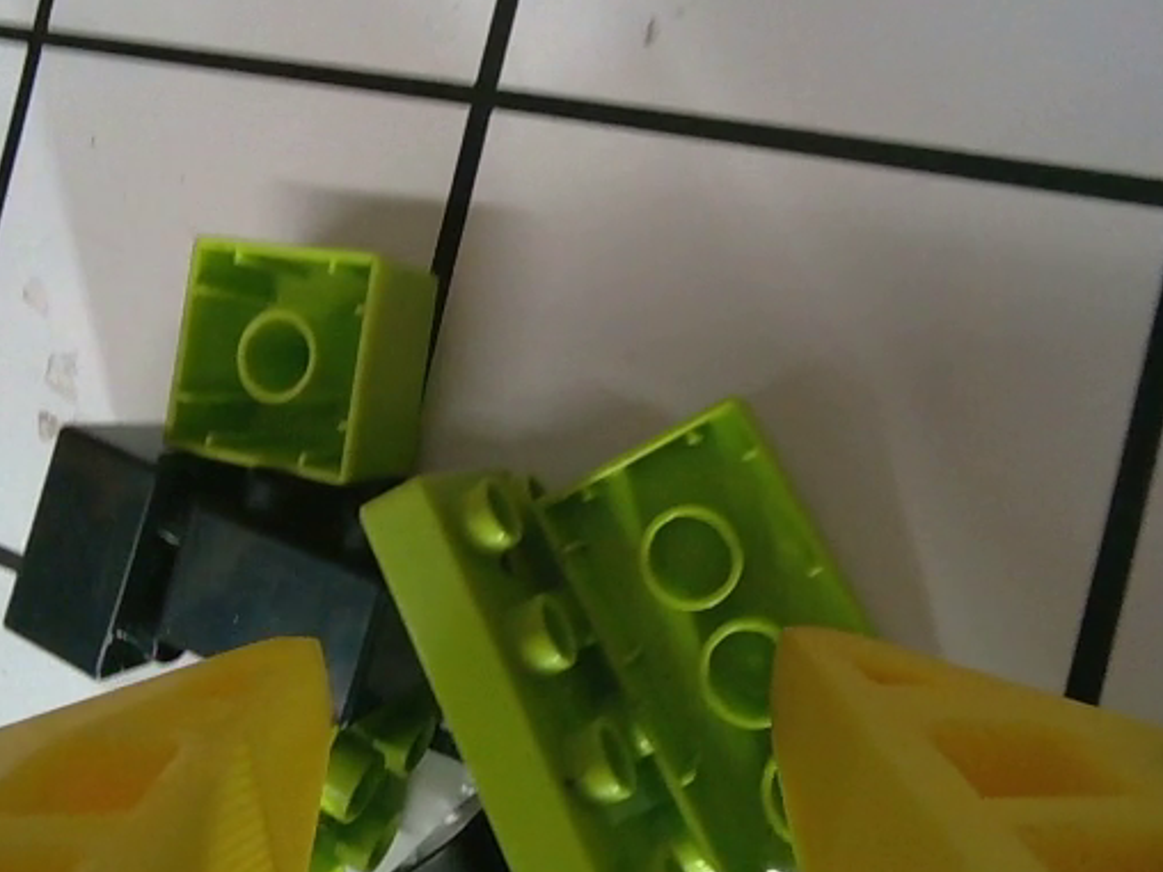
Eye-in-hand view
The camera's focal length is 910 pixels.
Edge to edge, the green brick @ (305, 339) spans 4 cm.
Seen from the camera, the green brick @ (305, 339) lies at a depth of 13 cm.
